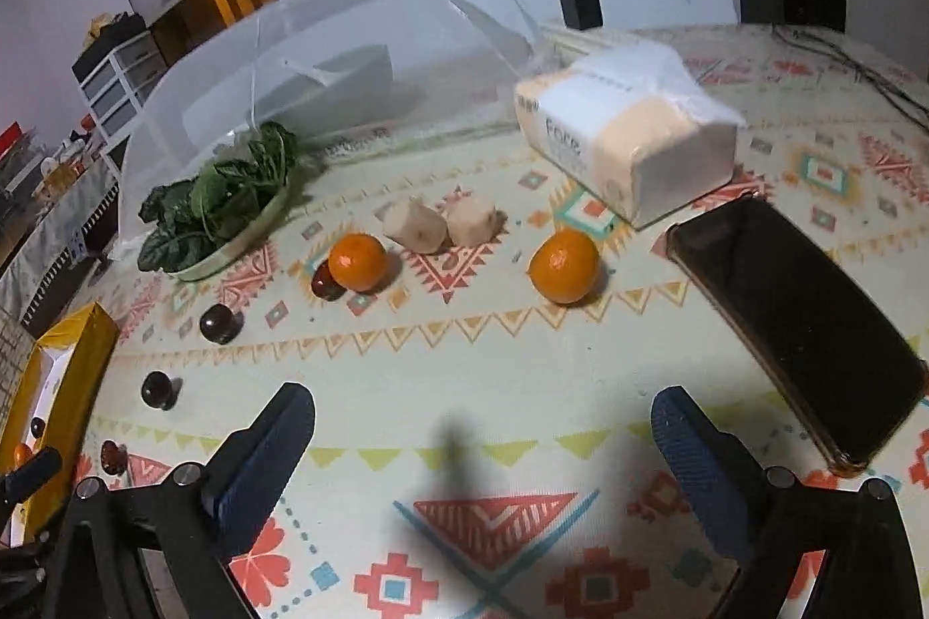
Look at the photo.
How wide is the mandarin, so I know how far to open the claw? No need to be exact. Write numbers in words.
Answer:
Four centimetres.
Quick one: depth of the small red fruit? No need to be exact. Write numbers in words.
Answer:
Twenty-five centimetres.
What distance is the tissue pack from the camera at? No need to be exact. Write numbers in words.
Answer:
Twenty centimetres.
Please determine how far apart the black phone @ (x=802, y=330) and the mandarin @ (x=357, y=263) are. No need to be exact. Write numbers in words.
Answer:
Twenty-four centimetres.
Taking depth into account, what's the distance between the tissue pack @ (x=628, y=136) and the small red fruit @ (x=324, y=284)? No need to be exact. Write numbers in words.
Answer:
Twenty centimetres.
